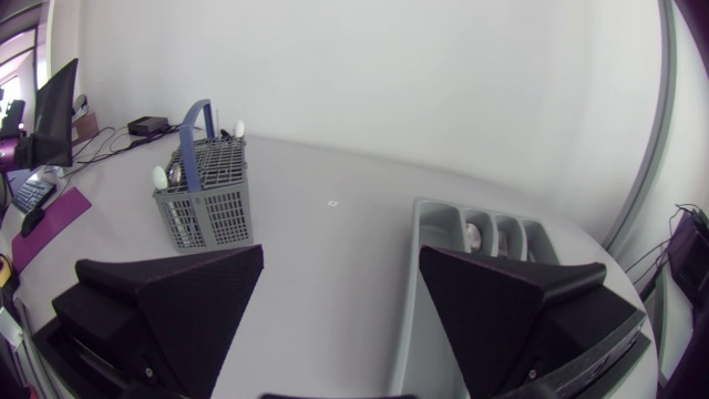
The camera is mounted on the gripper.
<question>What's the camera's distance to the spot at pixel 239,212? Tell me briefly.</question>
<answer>14.0 inches from the camera.</answer>
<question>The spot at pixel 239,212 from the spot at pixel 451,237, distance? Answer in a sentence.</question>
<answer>I get 14.0 inches.</answer>
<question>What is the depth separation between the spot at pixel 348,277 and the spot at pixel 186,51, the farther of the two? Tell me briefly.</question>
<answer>About 15.8 inches further away.</answer>
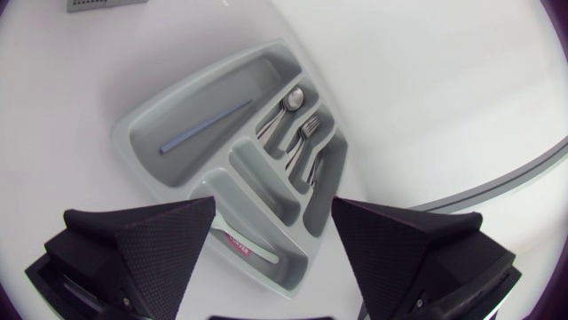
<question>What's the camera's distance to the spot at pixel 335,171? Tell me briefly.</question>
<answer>15.2 inches from the camera.</answer>
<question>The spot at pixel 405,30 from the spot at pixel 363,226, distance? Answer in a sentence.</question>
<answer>I get 25.8 inches.</answer>
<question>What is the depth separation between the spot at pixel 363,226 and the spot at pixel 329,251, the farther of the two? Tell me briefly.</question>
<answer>About 11.6 inches further away.</answer>
